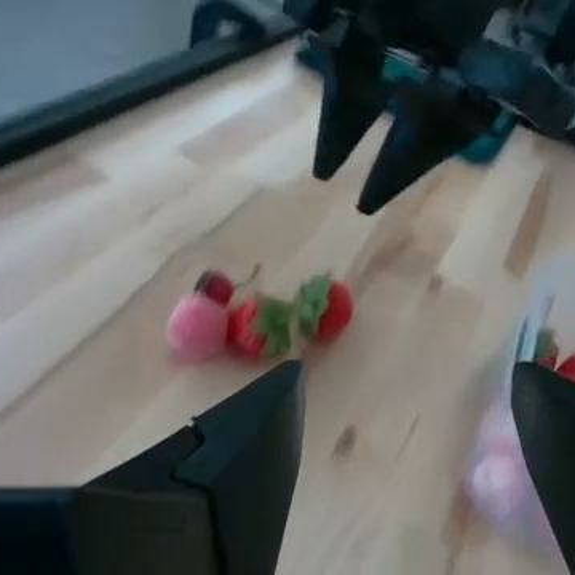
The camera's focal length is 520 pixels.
Suppose the image were accidentally flipped horizontally. Would the red strawberry at (321, 296) then show up to the left or right of the pink fruit at (197, 321)? Answer: left
If the red strawberry at (321, 296) is tapped gently on its left side as the camera sees it, so it shifts a bit, are the pink fruit at (197, 321) and the red strawberry at (321, 296) closer together or further apart afterwards? Answer: further apart
